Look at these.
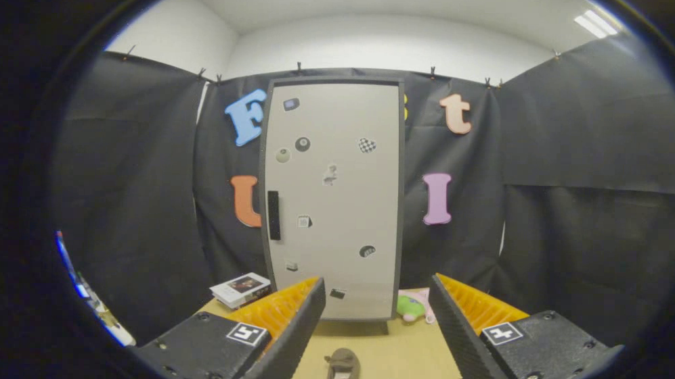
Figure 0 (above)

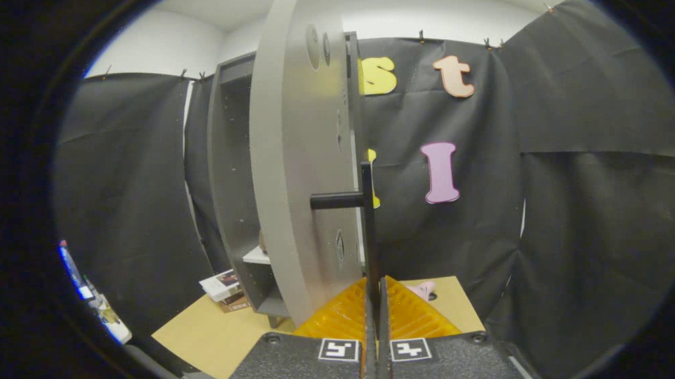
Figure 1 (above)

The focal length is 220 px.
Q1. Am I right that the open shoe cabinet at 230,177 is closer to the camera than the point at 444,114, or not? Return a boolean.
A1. True

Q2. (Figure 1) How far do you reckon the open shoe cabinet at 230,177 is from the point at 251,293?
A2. 39.9 centimetres.

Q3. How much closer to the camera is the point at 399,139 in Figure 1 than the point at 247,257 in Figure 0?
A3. 22.2 centimetres.

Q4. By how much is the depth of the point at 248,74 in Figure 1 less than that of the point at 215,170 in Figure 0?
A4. 65.7 centimetres.

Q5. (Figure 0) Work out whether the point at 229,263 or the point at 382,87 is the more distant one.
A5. The point at 229,263.

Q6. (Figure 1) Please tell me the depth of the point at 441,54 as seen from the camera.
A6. 79.1 centimetres.

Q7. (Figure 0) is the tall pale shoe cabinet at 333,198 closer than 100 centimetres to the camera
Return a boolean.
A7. True

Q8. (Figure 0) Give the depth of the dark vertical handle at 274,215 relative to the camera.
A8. 51.7 centimetres.

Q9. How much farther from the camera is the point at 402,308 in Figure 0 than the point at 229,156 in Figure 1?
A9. 15.5 centimetres.

